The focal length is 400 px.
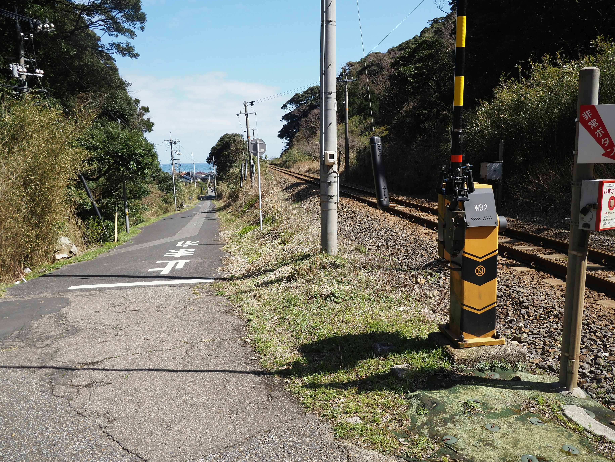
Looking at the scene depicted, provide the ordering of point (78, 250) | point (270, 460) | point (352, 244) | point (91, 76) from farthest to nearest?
1. point (91, 76)
2. point (78, 250)
3. point (352, 244)
4. point (270, 460)

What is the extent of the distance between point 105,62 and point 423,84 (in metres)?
21.9

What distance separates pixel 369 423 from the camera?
9.86 ft

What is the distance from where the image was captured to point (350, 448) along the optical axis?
2.76 m

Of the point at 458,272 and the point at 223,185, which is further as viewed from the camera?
the point at 223,185

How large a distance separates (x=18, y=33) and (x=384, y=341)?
20238mm

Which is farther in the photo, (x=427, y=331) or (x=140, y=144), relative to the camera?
(x=140, y=144)

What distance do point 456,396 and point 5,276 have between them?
8830 mm

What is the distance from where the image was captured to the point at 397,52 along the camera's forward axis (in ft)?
146

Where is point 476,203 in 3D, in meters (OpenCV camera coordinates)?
(1.50, -0.25, 3.56)

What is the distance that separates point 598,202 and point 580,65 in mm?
11035

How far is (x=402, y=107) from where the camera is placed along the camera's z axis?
1175 inches

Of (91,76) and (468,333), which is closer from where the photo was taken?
(468,333)

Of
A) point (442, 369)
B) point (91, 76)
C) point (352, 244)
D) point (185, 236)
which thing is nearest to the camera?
point (442, 369)

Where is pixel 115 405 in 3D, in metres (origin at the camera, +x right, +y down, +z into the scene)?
(-1.60, 1.45, 3.37)

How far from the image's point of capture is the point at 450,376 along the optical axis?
11.5ft

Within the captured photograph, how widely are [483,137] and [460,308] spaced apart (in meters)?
13.2

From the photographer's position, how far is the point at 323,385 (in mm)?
3605

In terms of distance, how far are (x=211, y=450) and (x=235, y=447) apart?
16 cm

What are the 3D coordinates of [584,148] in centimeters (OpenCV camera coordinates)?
(204, -61, 295)

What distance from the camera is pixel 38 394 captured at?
357 cm

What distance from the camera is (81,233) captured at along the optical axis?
14.1 m

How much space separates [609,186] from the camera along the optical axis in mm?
2919
